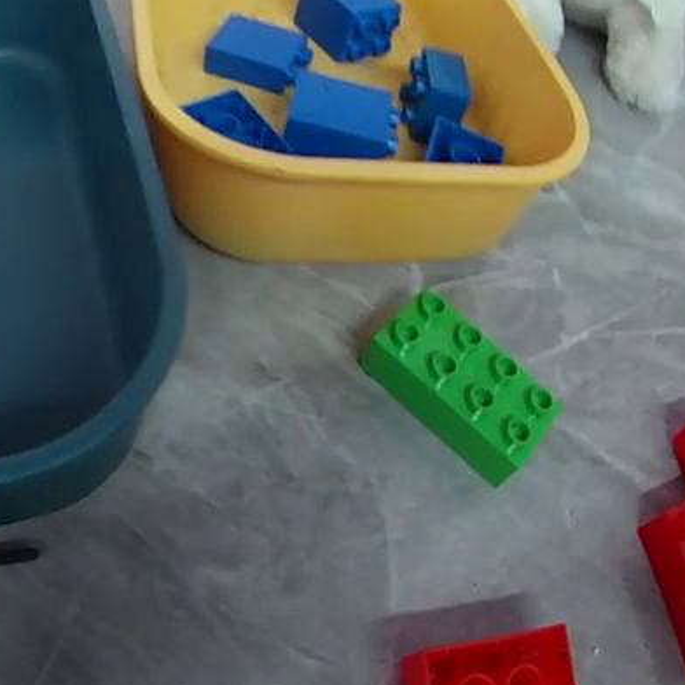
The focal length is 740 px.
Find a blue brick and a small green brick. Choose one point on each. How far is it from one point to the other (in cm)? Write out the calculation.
Blue brick: pixel (348, 13), depth ≈ 29.3 cm
Small green brick: pixel (469, 394), depth ≈ 22.5 cm
Difference in the image plane ≈ 17.4 cm
Depth difference = 29.3 − 22.5 = 6.8 cm
Total distance = √(difference in the image plane² + depth difference²) = √(17.4² + 6.8²) = 18.7 cm
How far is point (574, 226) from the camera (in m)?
0.296
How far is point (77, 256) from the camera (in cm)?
25.2
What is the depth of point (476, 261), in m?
0.278
